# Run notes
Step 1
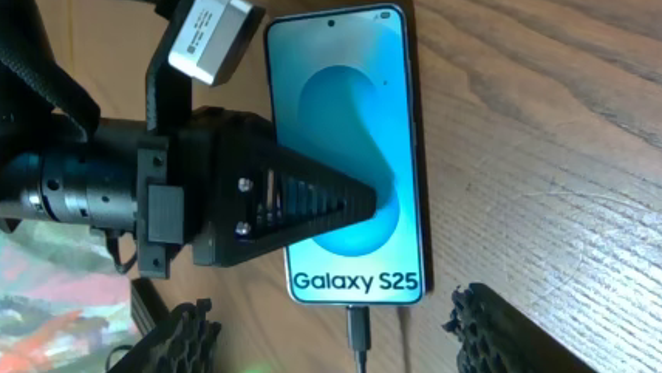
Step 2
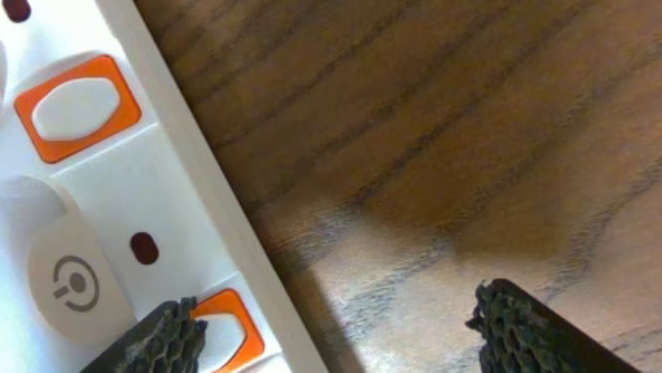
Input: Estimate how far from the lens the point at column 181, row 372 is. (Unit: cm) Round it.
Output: 10 cm
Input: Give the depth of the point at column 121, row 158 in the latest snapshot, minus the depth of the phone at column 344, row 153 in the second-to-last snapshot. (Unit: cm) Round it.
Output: -15 cm
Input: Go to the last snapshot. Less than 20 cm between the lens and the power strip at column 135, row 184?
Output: Yes
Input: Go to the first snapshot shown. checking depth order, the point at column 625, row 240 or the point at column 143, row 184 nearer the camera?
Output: The point at column 625, row 240
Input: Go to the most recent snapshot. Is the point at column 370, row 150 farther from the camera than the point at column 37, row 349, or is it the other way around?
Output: The point at column 370, row 150
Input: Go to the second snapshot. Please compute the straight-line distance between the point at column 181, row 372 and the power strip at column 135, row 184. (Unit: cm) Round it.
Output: 4 cm
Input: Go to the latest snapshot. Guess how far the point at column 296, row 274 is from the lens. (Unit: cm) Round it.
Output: 12 cm
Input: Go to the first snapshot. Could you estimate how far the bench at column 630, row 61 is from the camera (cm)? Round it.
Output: 16 cm
